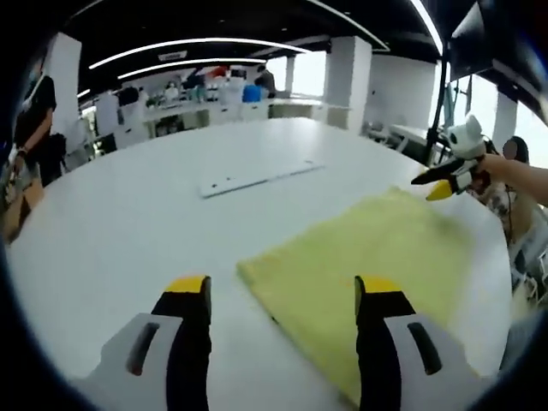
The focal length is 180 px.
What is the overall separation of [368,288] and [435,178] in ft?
1.042

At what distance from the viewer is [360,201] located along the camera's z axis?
0.305 m

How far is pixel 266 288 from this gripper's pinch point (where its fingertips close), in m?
0.053

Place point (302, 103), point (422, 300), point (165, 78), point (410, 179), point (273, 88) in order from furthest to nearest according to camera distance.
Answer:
point (165, 78) → point (273, 88) → point (302, 103) → point (410, 179) → point (422, 300)

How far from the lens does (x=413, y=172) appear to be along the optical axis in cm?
46.9

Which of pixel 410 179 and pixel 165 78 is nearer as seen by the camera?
pixel 410 179

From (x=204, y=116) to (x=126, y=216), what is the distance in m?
2.276

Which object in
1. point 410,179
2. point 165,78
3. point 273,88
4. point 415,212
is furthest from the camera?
point 165,78

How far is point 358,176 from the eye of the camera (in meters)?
0.393

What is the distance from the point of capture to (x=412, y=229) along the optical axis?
0.242m

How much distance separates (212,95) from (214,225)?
5621mm

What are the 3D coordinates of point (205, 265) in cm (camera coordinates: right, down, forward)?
(-8.4, 7.2, 18.2)

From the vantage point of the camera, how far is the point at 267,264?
0.617 feet

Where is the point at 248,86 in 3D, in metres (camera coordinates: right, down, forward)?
(-0.441, -1.548, 2.080)

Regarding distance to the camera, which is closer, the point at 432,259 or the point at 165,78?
the point at 432,259

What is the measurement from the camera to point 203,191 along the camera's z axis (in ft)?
1.000

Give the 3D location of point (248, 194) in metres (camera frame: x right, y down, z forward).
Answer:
(-0.055, -0.012, 0.306)

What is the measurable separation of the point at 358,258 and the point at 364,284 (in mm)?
117

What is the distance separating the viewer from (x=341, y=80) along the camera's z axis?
3.389m

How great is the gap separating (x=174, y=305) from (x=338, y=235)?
0.205m

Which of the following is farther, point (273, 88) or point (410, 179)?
point (273, 88)

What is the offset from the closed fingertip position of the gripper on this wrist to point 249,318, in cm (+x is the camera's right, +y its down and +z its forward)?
(-2.6, 5.5, 1.4)

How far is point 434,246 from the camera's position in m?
0.211

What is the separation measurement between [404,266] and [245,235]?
0.696 ft

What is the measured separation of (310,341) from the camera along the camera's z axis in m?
0.119

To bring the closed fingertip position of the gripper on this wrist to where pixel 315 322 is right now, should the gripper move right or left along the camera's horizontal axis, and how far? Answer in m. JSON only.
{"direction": "right", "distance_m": 0.033}

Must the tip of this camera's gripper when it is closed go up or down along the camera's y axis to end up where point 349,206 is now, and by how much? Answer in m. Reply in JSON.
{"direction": "up", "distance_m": 0.042}
